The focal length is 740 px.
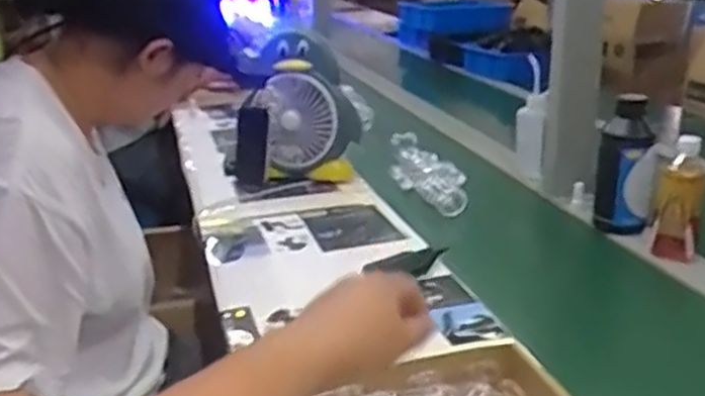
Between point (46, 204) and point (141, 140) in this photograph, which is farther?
point (141, 140)

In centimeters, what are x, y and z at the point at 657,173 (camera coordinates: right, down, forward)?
(48.3, -3.9, 117.0)

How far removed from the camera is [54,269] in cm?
76.1

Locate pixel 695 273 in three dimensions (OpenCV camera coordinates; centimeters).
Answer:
(49.3, 10.8, 106.3)

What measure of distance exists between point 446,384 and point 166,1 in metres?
0.578

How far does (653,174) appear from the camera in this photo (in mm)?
1170

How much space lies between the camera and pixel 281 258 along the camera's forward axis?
1.155 m

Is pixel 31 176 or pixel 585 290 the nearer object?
pixel 31 176

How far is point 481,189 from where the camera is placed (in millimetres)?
1352

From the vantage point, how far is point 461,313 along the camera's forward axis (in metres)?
0.958

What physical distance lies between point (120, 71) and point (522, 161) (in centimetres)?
82.1

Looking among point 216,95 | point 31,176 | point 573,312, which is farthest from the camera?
point 216,95

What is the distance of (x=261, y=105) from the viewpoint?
151.6 cm

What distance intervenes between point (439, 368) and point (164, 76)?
517mm

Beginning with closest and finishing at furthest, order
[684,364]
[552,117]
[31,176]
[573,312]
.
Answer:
[31,176], [684,364], [573,312], [552,117]

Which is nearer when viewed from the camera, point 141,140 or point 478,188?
point 478,188

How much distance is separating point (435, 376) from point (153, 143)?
62.73 inches

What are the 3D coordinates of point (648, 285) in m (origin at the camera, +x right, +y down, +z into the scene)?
(0.445, 0.131, 1.109)

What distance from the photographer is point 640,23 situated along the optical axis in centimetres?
246.3

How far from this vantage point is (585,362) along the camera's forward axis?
113.8 cm

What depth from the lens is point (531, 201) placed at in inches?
50.94

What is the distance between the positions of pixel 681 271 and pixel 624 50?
1.616m

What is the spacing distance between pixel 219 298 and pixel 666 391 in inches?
25.79
